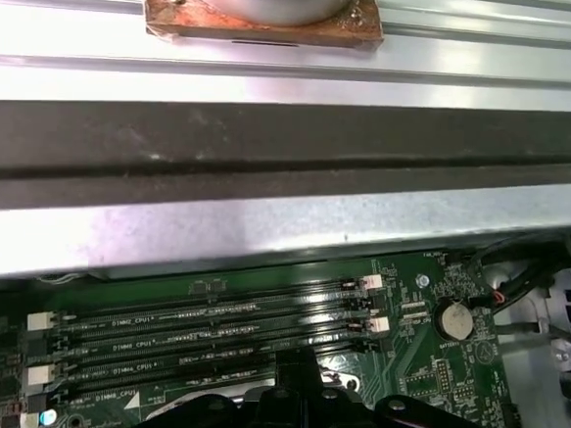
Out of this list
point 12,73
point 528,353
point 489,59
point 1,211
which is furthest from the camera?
point 489,59

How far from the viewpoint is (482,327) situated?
0.741 ft

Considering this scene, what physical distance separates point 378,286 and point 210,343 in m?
0.086

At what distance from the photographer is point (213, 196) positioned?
0.044 metres

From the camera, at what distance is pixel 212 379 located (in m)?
0.177

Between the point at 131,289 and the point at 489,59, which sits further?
the point at 489,59

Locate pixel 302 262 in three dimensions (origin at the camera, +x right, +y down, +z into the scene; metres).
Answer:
(0.008, 0.025, 0.199)

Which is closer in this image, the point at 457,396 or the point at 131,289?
the point at 131,289

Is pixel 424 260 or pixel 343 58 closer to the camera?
pixel 424 260

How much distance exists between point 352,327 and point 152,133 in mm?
175

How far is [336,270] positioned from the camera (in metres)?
0.205

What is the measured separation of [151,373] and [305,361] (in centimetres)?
7.7

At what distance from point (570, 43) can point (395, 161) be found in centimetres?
38.3

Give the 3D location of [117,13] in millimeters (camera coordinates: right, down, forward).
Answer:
(-100, -119, 226)

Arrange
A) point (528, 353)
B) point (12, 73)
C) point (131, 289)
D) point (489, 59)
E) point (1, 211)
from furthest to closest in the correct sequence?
point (489, 59) → point (528, 353) → point (12, 73) → point (131, 289) → point (1, 211)

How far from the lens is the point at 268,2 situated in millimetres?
231

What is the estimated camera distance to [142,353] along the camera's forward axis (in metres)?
0.171

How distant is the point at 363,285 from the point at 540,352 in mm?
146

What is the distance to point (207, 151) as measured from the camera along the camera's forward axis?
0.144 feet

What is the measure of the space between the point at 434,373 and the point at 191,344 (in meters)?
0.131

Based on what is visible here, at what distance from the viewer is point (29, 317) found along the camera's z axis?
14.8cm

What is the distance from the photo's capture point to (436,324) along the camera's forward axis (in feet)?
0.706

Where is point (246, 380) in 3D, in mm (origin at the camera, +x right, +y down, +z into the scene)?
(-18, 78, 181)
